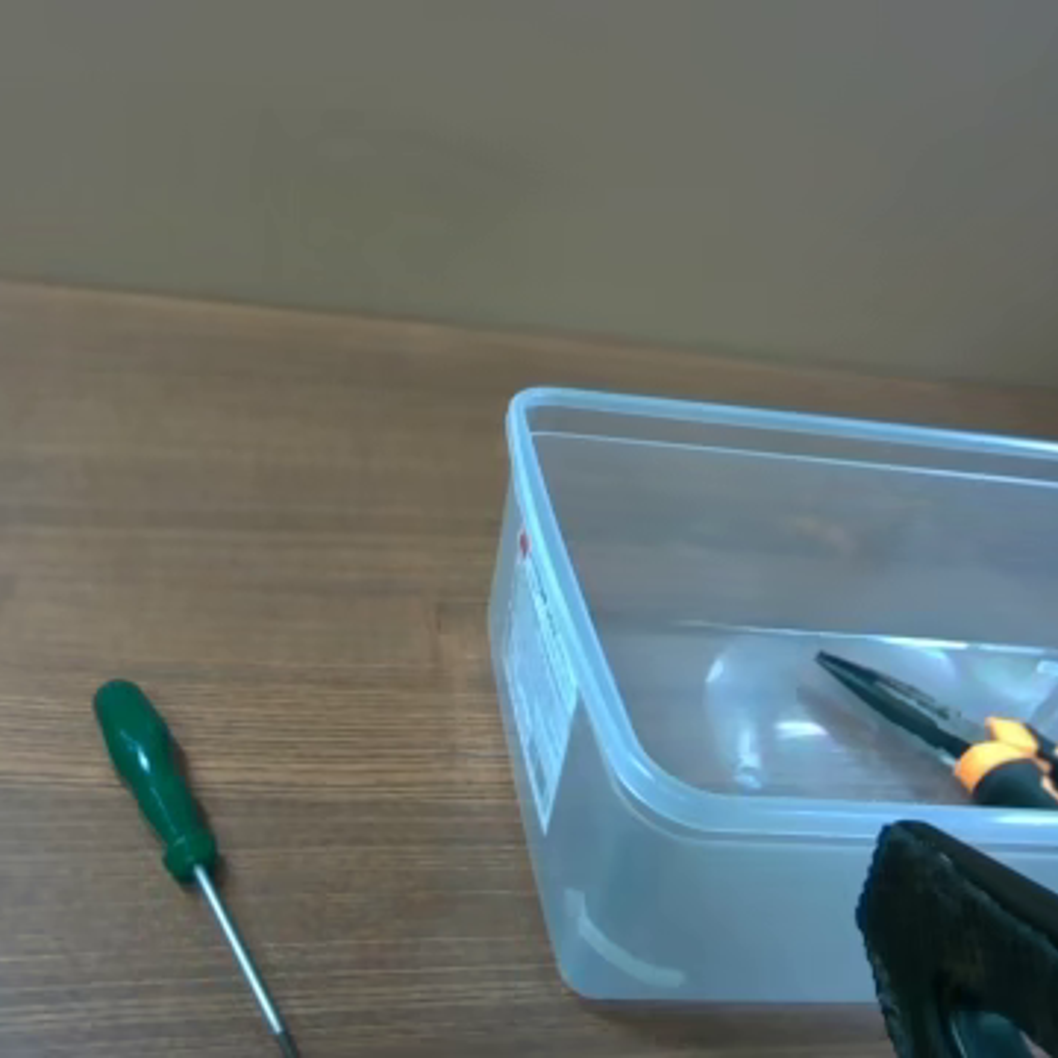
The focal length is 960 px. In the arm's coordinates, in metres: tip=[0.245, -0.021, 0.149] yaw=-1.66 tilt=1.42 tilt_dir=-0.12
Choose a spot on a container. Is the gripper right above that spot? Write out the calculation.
Container: pixel (1056, 577)
Spot straight below the gripper: below the image
Gap right in the image ≈ 0.290 m
Gap up in the image ≈ 0.259 m
Image right, in the arm's axes = (cos(yaw), sin(yaw)) = (cos(-1.66), sin(-1.66)) = (-0.089, -0.996)
Image up, in the arm's axes = (-sin(yaw), cos(yaw)) = (0.996, -0.089)
Move = gap right × image right + gap up × image up = 0.290 × (-0.089, -0.996) + 0.259 × (0.996, -0.089) = (0.232, -0.312) m
Goal = tip + move = (0.245, -0.021) + (0.232, -0.312) = (0.477, -0.333) m
Distance to move = √(0.232² + (-0.312)²) = 0.389 m
Lined up (within 0.02 m)? 0.389 ≥ 0.02, so no
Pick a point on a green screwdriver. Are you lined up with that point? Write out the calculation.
Green screwdriver: pixel (142, 747)
Spot straight below the gripper: below the image
Gap right in the image ≈ -0.062 m
Gap up in the image ≈ 0.139 m
Image right, in the arm's axes = (cos(yaw), sin(yaw)) = (cos(-1.66), sin(-1.66)) = (-0.089, -0.996)
Image up, in the arm's axes = (-sin(yaw), cos(yaw)) = (0.996, -0.089)
Move = gap right × image right + gap up × image up = -0.062 × (-0.089, -0.996) + 0.139 × (0.996, -0.089) = (0.144, 0.049) m
Goal = tip + move = (0.245, -0.021) + (0.144, 0.049) = (0.389, 0.028) m
Distance to move = √(0.144² + 0.049²) = 0.152 m
Lined up (within 0.02 m)? 0.152 ≥ 0.02, so no
